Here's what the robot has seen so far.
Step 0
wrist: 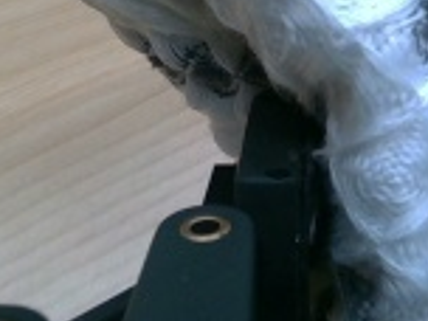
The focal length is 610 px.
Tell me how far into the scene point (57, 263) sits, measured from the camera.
176 millimeters.

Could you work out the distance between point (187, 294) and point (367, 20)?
35 millimeters.

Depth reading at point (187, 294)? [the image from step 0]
63 millimeters.

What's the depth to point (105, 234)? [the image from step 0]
181 millimeters.

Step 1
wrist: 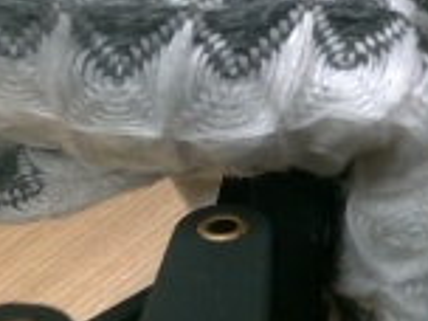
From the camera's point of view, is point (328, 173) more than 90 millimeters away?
No.

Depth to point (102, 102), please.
60 millimeters.

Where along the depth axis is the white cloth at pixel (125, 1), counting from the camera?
58 millimeters.

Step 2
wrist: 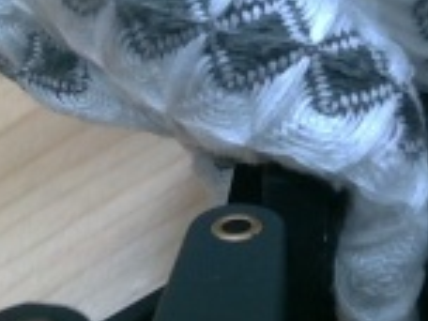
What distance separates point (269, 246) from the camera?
70 millimeters.

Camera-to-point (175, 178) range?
157 millimeters.

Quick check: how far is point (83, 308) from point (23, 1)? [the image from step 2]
77 millimeters.

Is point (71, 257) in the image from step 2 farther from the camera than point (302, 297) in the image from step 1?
Yes.

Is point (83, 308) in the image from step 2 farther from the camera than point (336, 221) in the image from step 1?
Yes.

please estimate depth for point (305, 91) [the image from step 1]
59 millimeters.

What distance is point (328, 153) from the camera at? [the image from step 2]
76 millimeters.

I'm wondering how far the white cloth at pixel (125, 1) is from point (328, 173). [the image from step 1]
31 millimeters.

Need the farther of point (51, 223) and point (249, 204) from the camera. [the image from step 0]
Point (51, 223).

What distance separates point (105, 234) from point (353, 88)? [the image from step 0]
125 millimeters.

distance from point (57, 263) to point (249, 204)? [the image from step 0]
112 millimeters.

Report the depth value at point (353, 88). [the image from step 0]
68 millimeters.

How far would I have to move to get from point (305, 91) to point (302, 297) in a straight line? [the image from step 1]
32 millimeters.

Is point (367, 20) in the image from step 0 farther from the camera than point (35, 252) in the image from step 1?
No.

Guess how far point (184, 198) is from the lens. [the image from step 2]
153 millimeters.

